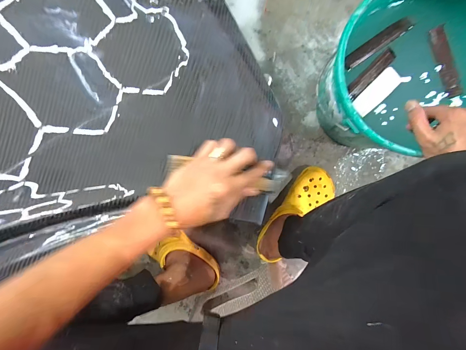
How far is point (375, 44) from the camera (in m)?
0.42
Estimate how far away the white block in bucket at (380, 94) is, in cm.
42.1
